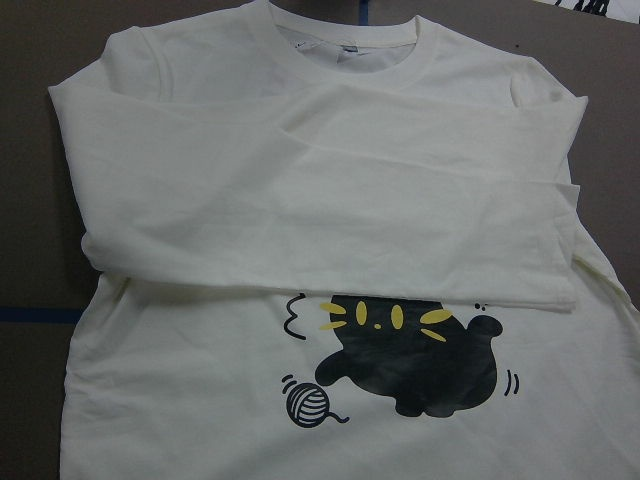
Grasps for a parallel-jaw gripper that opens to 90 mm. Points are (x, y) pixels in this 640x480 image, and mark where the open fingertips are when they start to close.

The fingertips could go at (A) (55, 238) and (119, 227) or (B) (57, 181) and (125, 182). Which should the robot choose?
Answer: A

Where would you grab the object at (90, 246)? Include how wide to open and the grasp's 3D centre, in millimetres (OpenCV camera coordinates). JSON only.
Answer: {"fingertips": [[53, 231], [124, 229]], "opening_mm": 48, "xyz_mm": [-169, -9, 341]}

